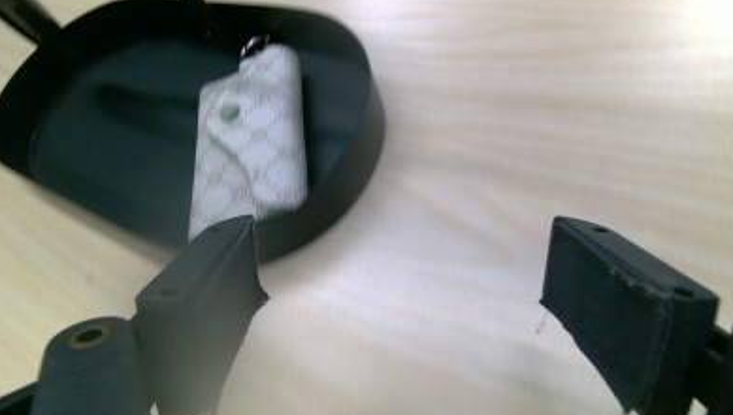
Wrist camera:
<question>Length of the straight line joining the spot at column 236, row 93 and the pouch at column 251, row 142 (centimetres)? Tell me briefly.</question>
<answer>Around 3.5 centimeters, point to point.</answer>
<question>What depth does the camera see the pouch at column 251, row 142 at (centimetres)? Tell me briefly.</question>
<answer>Maybe 20.2 centimeters.</answer>
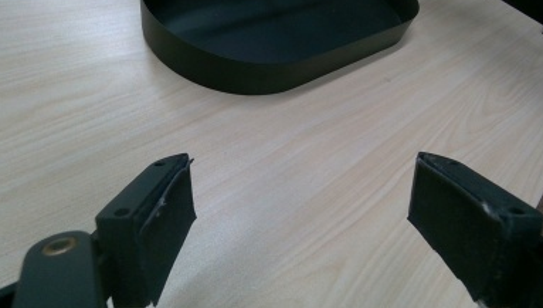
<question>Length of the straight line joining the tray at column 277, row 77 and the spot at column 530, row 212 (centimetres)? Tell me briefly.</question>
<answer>Around 17.2 centimeters, point to point.</answer>
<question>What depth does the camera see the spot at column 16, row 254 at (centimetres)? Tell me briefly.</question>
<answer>Maybe 13.2 centimeters.</answer>
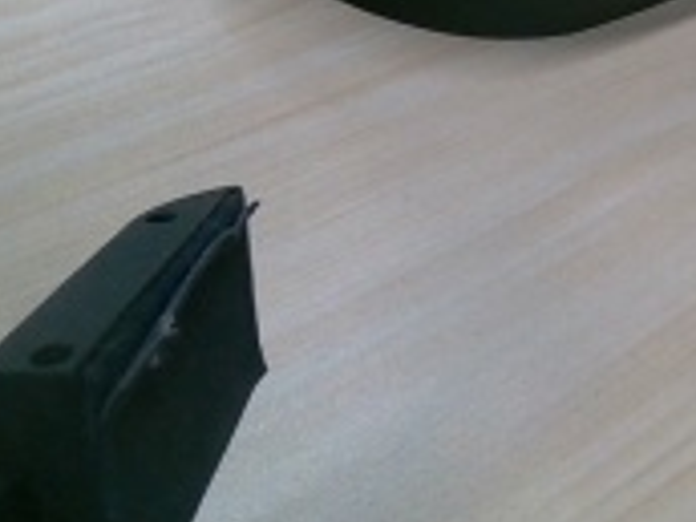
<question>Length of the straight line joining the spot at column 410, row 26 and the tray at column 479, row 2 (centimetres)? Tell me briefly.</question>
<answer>Around 1.9 centimeters, point to point.</answer>
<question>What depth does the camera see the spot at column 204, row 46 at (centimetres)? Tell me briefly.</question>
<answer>Maybe 20.1 centimeters.</answer>
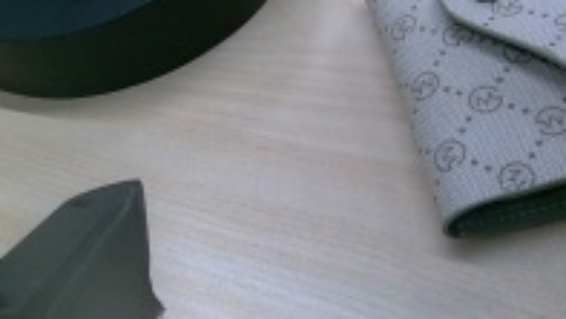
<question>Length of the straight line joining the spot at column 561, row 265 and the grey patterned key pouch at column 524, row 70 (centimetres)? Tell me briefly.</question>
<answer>Around 5.2 centimeters, point to point.</answer>
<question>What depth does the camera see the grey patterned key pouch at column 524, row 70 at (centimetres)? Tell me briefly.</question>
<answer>Maybe 16.1 centimeters.</answer>
